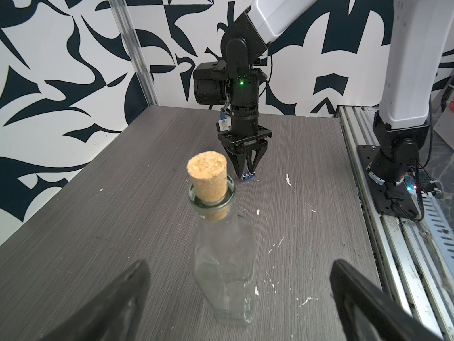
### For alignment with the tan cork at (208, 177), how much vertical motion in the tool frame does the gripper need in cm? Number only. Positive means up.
+3.6

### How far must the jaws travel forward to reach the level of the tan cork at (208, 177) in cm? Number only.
2.6

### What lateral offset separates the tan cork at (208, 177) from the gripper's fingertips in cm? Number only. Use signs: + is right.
-1.5

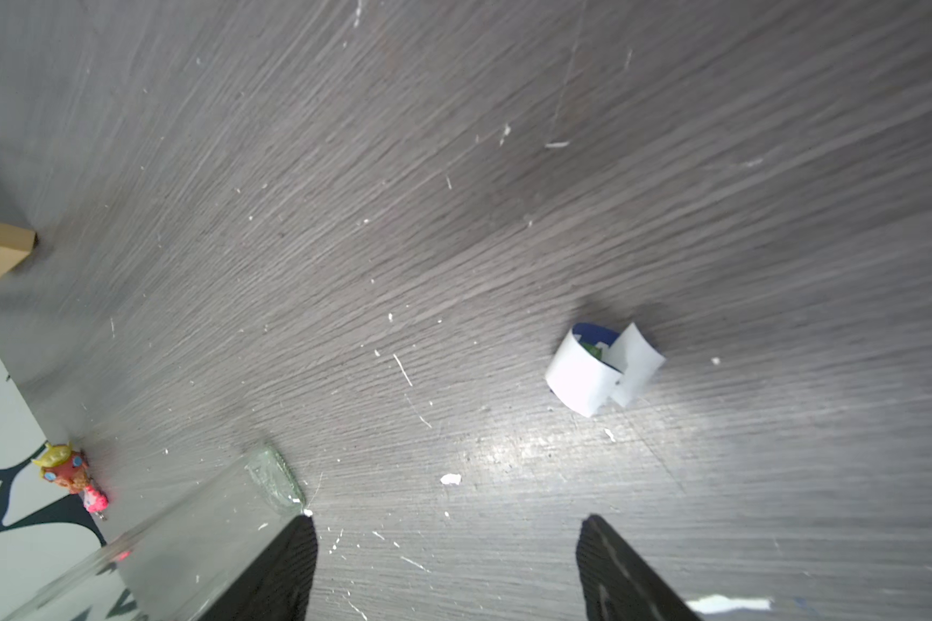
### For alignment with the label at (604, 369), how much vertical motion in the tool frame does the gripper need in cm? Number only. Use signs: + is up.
+2.5

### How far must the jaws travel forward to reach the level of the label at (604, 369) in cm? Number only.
3.4

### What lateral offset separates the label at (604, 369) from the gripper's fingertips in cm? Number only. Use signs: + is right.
+4.6

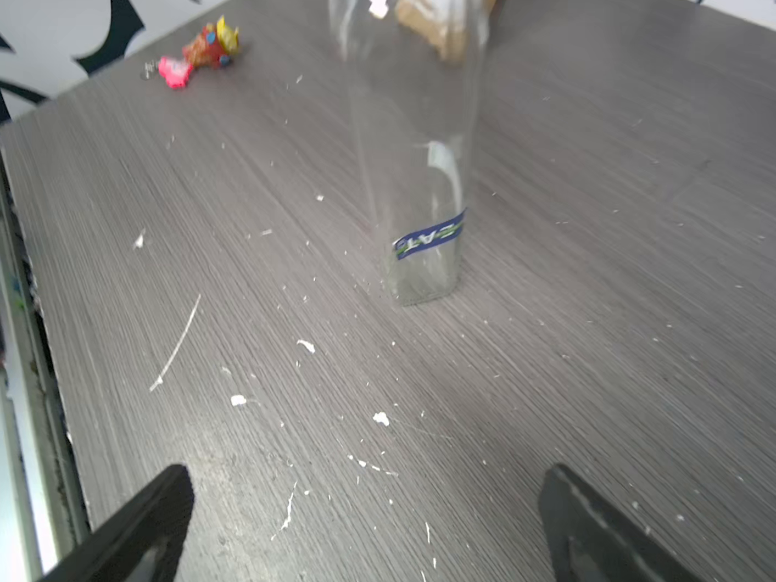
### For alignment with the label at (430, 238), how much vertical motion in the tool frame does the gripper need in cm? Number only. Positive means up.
+0.7

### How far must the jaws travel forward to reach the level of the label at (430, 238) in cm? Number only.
13.7

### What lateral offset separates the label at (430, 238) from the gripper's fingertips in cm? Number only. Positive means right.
+3.0

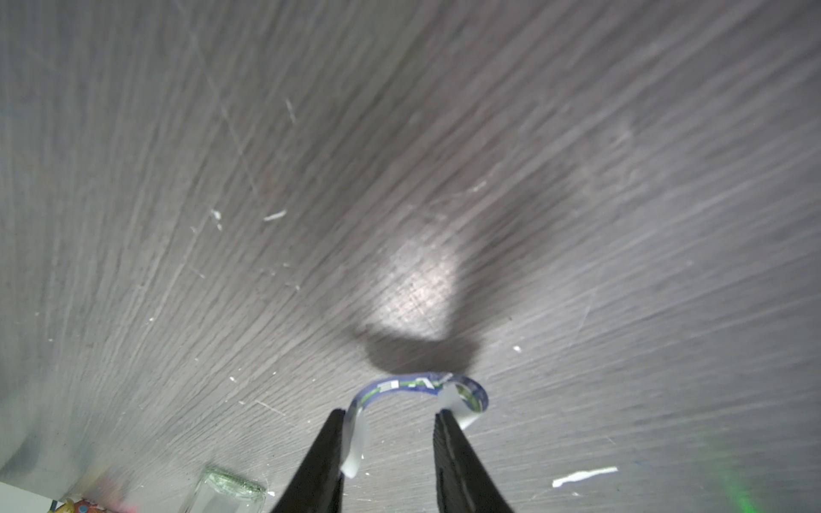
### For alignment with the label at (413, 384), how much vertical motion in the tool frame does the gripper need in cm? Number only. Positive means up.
+0.4

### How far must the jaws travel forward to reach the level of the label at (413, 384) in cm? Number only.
1.1

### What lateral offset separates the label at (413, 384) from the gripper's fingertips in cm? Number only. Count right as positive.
+0.5

